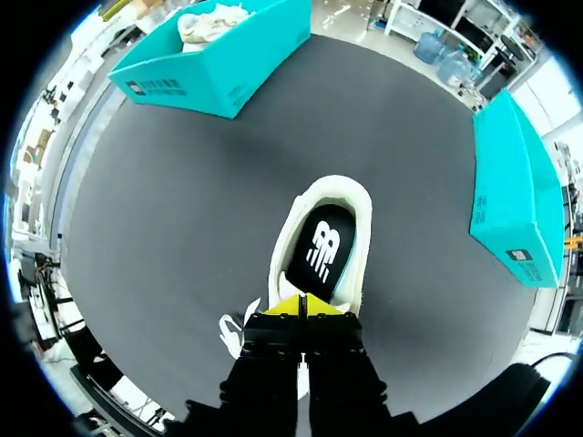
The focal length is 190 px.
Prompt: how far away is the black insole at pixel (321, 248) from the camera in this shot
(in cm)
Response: About 20.0 cm

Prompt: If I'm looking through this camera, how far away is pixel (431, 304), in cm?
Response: About 22.7 cm

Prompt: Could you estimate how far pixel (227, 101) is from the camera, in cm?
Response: About 21.4 cm

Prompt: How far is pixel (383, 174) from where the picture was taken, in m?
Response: About 0.246 m

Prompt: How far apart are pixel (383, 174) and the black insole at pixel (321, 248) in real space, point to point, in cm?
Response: About 14.2 cm

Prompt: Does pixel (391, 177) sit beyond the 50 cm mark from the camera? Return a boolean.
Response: False

